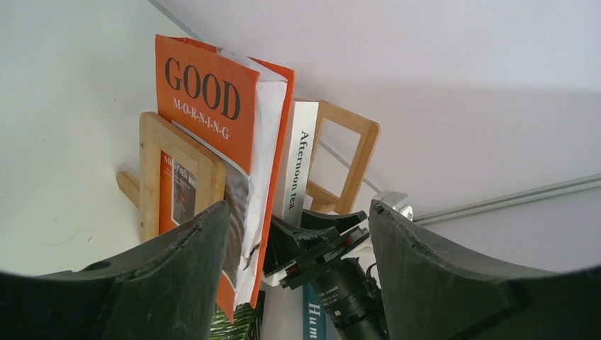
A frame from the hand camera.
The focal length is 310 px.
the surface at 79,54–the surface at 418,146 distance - 0.75 meters.
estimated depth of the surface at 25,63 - 0.41 meters.
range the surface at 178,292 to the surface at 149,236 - 0.37 meters.
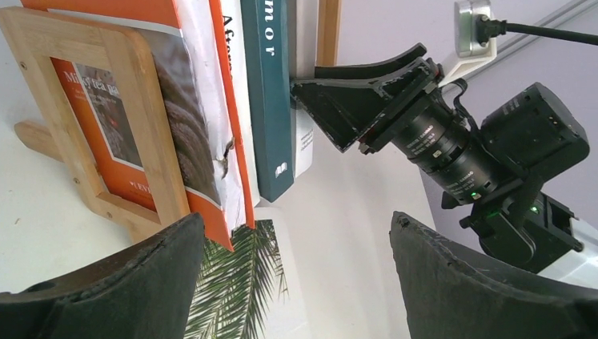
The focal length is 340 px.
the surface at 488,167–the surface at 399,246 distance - 0.22 meters.
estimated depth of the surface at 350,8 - 0.72 meters.
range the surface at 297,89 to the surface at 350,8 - 0.49 meters.
